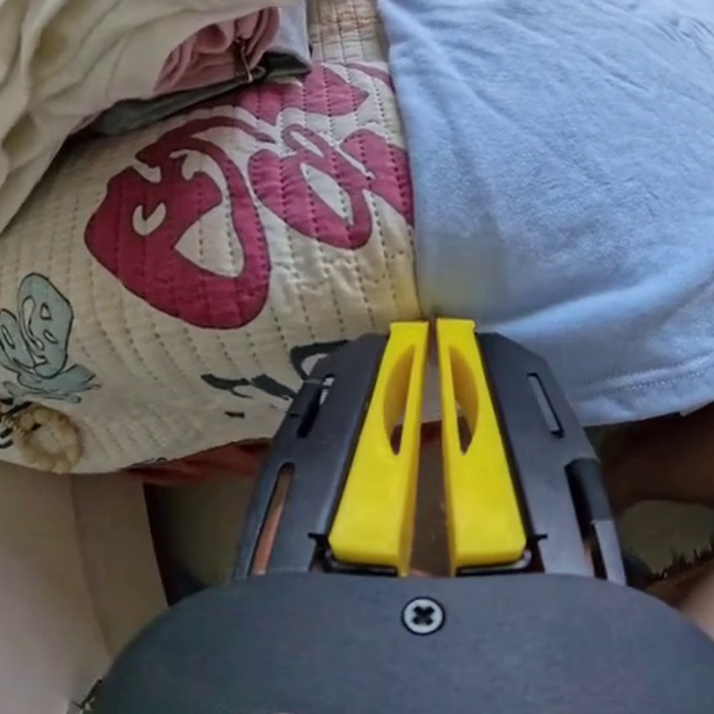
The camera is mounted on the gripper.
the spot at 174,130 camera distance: 18 centimetres.
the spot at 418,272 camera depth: 17 centimetres.
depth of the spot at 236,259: 17 centimetres.
